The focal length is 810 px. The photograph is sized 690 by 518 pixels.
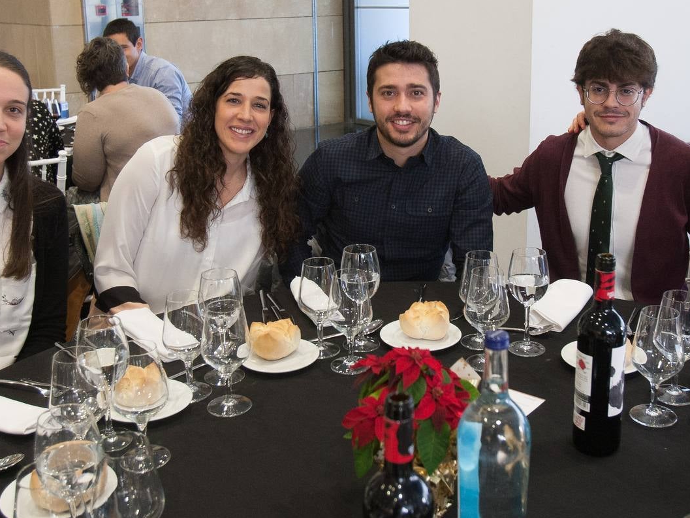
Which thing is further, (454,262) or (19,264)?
(454,262)

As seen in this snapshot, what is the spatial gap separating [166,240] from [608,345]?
5.04 feet

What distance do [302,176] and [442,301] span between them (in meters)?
0.90

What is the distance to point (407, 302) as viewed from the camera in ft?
6.52

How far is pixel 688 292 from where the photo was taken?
1498 millimetres

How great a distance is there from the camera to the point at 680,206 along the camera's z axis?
2.48 m

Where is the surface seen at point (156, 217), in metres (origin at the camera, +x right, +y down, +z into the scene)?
(-0.55, -0.12, 2.41)

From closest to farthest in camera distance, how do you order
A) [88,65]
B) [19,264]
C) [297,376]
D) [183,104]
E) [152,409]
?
[152,409] → [297,376] → [19,264] → [88,65] → [183,104]

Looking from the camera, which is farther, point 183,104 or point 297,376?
point 183,104

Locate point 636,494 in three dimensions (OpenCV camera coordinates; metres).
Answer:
(0.43, 0.35, 1.18)

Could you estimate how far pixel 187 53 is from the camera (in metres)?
6.59

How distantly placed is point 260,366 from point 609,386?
70cm

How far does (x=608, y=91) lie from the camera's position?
2428 millimetres

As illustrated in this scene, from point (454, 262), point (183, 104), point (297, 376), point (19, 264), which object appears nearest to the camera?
point (297, 376)

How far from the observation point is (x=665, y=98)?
3515 mm

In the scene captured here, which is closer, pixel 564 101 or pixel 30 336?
pixel 30 336

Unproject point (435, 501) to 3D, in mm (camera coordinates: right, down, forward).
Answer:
(117, 316, 1048)

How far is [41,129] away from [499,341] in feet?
12.4

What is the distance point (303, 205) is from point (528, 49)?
1.16 metres

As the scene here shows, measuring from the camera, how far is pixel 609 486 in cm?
120

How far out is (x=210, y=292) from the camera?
161cm

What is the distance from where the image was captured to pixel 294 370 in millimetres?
1616

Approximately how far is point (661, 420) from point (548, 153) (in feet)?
4.63
